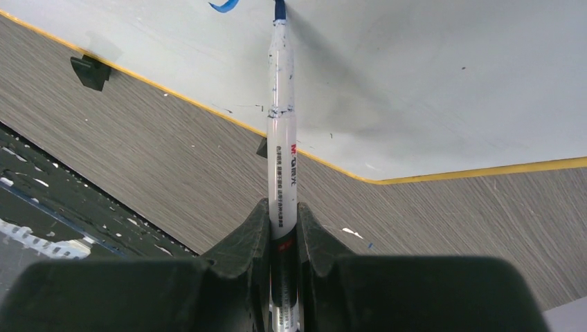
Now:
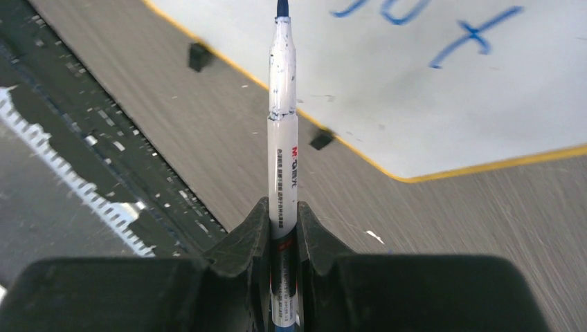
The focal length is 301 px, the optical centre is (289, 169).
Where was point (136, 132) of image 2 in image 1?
[55, 165]
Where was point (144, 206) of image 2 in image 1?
[93, 240]
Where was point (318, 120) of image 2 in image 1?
[259, 128]
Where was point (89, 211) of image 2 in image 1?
[35, 253]
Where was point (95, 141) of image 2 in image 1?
[12, 181]
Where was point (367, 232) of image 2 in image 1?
[344, 229]
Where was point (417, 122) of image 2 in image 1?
[369, 134]
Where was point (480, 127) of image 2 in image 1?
[447, 143]
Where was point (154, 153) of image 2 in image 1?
[85, 183]
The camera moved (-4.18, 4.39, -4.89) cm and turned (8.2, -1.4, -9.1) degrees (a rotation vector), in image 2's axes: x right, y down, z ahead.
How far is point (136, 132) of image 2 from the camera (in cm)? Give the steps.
Match in image 1: (55, 165)
Lens distortion: small
Without the rotation = (55, 165) rotated by (-8.2, 1.4, 9.1) degrees = (67, 172)
Parallax in x = 67 − 136 = -69 px
Pixels from centre = 67 − 289 = -222 px
Depth = (focal length × move right − pixels from centre × move ahead) / parallax = (301 × (-4.18) − (-222) × (-4.89)) / (-69) = (-1258.18 − 1085.58) / (-69) = -2343.76 / (-69) = 34.0 cm
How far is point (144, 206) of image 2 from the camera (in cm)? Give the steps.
Match in image 1: (93, 240)
Lens distortion: small
Without the rotation = (93, 240) rotated by (-8.2, 1.4, 9.1) degrees = (84, 253)
Parallax in x = 84 − 144 = -60 px
Pixels from centre = 84 − 289 = -205 px
Depth = (focal length × move right − pixels from centre × move ahead) / parallax = (301 × (-4.18) − (-205) × (-4.89)) / (-60) = (-1258.18 − 1002.45) / (-60) = -2260.63 / (-60) = 37.7 cm
